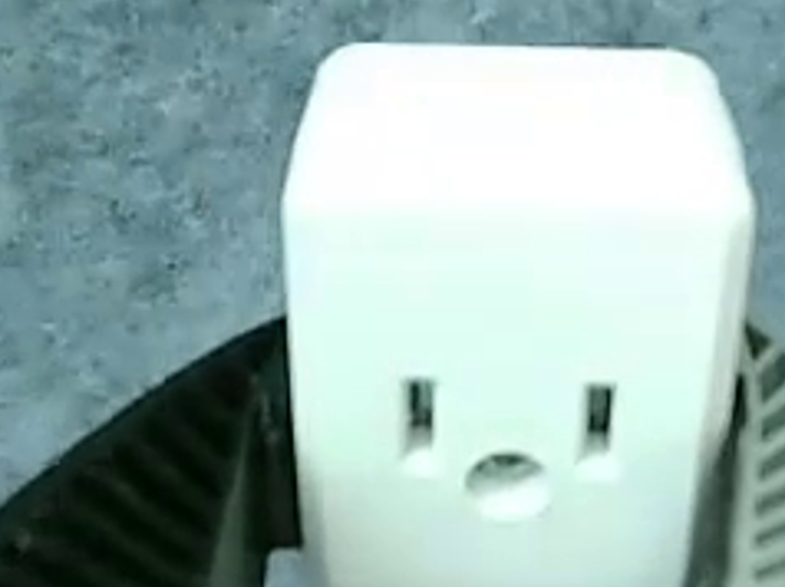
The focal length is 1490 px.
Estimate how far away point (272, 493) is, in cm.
11.5
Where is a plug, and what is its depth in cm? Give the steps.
Location: (512, 222)
Edges: (291, 397), (730, 397)
Apparent size = 730 − 291 = 439 px
Real size ≈ 3.1 cm
Depth = focal length × real size ÷ apparent size = 1490 × 3.1 ÷ 439 = 10.5 cm
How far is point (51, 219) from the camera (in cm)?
18.9
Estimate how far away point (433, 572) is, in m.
0.111
